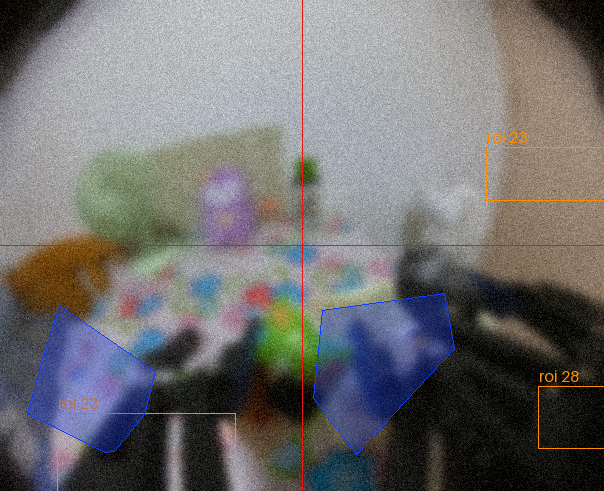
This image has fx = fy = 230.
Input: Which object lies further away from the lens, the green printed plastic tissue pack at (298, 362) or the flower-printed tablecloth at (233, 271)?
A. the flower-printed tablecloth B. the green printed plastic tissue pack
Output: A.
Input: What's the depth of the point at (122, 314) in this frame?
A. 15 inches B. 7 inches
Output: A.
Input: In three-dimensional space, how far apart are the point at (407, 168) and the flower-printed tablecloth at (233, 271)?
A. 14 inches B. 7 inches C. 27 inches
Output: C.
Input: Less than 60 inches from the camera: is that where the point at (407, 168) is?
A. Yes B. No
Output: A.
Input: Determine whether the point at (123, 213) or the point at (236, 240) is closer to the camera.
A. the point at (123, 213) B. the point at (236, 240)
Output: A.
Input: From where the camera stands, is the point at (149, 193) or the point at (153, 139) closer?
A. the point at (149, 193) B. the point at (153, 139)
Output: A.
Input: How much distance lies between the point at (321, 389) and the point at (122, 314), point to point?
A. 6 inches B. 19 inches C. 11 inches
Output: B.
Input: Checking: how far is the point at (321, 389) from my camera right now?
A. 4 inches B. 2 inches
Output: A.
